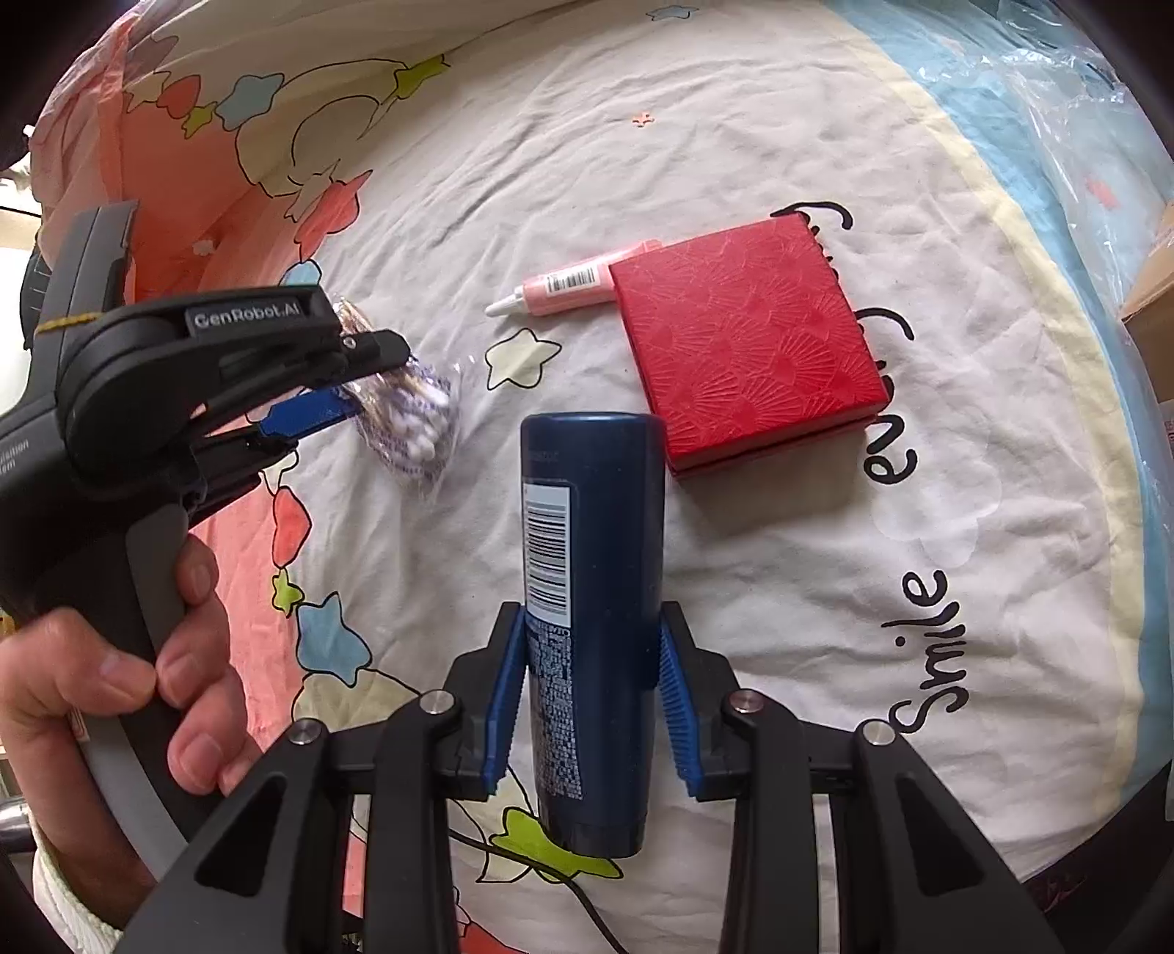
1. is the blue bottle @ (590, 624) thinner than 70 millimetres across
yes
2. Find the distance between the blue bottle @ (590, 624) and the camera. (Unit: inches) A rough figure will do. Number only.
4
